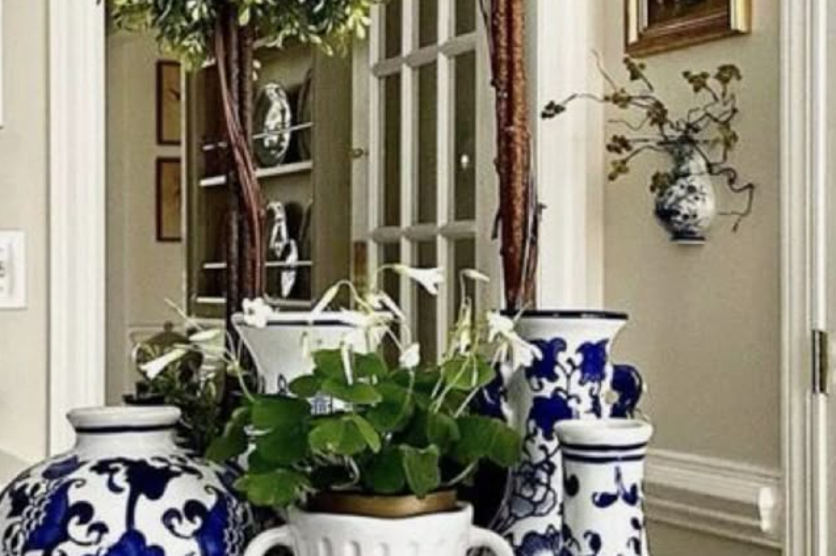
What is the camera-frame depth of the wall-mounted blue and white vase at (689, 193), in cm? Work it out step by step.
Edges: (705, 158), (668, 237)
Real size parallel to the image plane ~ 14.1 cm
Size in pixels = sqrt((705 - 668)**2 + (237 - 158)**2) = 87 px
Focal length ~ 1640 px
Distance from the camera = focal length * real size / size in pixels = 1640 * 14.1 / 87 = 265.8 cm
